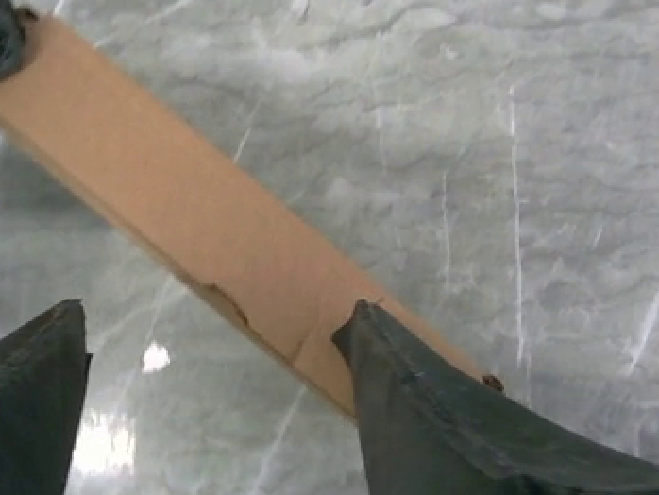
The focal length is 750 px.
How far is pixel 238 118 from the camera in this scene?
9.46 inches

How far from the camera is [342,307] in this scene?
152 millimetres

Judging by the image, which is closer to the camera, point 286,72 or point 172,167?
point 172,167

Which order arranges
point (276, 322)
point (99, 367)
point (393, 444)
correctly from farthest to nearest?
point (99, 367) > point (276, 322) > point (393, 444)

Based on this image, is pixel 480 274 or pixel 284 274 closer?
pixel 284 274

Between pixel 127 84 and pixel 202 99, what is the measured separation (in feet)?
0.278

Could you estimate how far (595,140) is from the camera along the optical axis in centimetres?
24.8

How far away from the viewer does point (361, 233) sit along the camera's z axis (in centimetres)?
24.1

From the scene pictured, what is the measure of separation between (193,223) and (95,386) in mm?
108

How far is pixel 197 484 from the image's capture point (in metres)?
0.234

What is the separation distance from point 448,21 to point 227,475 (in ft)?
0.533

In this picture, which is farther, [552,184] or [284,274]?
[552,184]

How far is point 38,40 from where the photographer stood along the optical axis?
0.510ft

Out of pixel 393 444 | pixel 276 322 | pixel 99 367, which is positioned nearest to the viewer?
pixel 393 444

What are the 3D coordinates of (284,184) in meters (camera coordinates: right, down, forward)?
(-0.015, -0.020, 0.240)

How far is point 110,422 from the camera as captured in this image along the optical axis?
0.233 metres

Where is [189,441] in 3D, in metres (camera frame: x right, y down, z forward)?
(-0.045, 0.062, 0.235)

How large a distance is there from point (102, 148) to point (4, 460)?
7.4 cm

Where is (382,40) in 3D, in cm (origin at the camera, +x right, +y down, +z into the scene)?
(1.7, -6.7, 24.5)

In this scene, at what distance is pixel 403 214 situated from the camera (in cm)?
24.3

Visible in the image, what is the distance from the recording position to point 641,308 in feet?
0.809

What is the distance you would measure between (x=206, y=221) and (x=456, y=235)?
0.372 feet

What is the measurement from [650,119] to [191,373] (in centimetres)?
16.8
